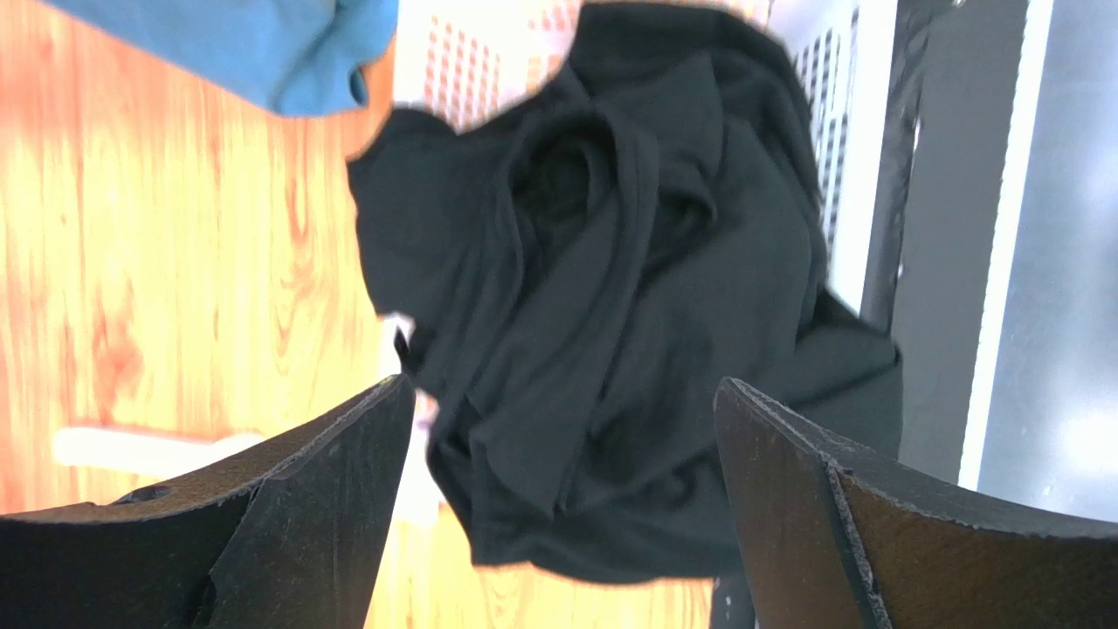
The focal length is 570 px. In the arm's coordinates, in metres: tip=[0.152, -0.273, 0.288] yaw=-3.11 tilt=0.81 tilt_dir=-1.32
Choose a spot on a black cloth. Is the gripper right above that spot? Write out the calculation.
Black cloth: pixel (591, 237)
Where the gripper would land: (617, 344)
Error right in the picture: about -0.016 m
Error up in the picture: about 0.048 m
Picture right, in the arm's axes = (cos(yaw), sin(yaw)) = (cos(-3.11), sin(-3.11)) = (-1.000, -0.032)
Picture up, in the arm's axes = (-sin(yaw), cos(yaw)) = (0.032, -1.000)
Move = error right * picture right + error up * picture up = -0.016 * (-1.000, -0.032) + 0.048 * (0.032, -1.000) = (0.018, -0.047) m
Goal = tip + move = (0.152, -0.273) + (0.018, -0.047) = (0.170, -0.320) m
Distance to move = sqrt(0.018^2 + (-0.047)^2) = 0.050 m
Lined up (within 0.02 m)? 0.050 >= 0.02, so no
